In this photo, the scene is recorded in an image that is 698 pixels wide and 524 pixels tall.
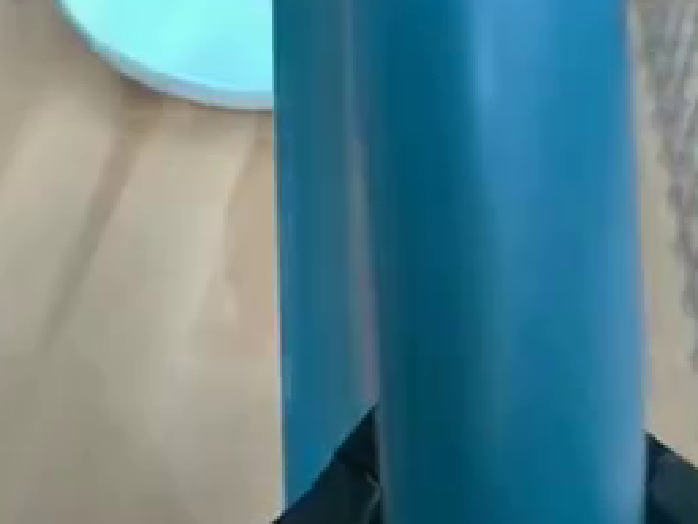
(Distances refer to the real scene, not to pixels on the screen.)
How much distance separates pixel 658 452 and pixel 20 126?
1.160ft

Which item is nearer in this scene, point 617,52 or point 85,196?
point 617,52

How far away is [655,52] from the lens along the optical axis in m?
0.466

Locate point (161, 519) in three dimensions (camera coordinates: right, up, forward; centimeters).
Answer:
(-5.6, -7.8, 27.4)

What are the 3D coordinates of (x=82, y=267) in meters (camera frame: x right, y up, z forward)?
(-0.097, -0.002, 0.333)

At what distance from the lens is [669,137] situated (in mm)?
421

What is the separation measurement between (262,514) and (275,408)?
3.8cm

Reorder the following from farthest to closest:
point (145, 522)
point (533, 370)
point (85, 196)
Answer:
point (85, 196) > point (145, 522) > point (533, 370)

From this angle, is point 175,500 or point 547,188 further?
point 175,500

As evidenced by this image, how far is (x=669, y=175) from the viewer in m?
0.405

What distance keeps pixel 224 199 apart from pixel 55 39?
0.129 meters

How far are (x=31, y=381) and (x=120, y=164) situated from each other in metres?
0.107

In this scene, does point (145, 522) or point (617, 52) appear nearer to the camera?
point (617, 52)

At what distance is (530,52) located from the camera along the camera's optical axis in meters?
0.053

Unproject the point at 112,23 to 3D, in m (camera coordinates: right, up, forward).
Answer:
(-0.109, 0.112, 0.415)

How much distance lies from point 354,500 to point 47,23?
16.15 inches

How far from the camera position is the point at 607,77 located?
0.182 ft

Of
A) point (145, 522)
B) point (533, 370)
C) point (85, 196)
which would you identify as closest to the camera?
point (533, 370)

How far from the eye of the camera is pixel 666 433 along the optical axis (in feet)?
1.019

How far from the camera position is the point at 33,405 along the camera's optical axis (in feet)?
0.967

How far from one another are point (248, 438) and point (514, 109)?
25.4 centimetres

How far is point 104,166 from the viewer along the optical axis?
0.368 meters

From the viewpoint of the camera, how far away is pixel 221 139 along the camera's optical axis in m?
0.387
